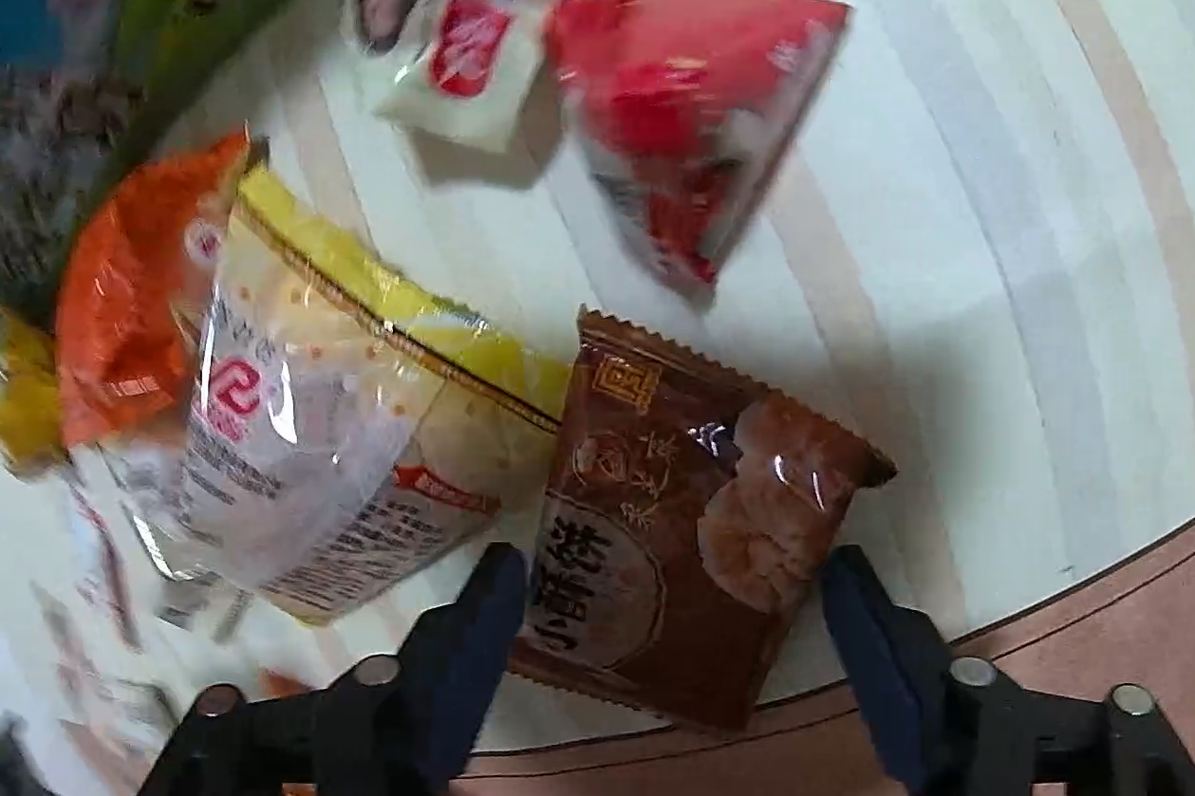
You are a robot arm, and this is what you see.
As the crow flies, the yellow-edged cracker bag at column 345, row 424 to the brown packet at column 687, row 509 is seven centimetres.
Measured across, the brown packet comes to five centimetres.
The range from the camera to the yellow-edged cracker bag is eleven centimetres.
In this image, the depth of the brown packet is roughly eleven centimetres.
